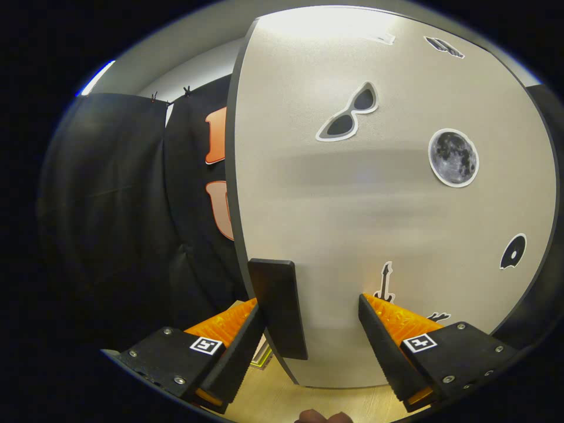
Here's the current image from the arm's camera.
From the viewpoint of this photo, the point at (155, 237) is 81.2 cm away.
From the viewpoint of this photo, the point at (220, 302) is 91.1 cm away.
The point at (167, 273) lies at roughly 81.2 cm from the camera.
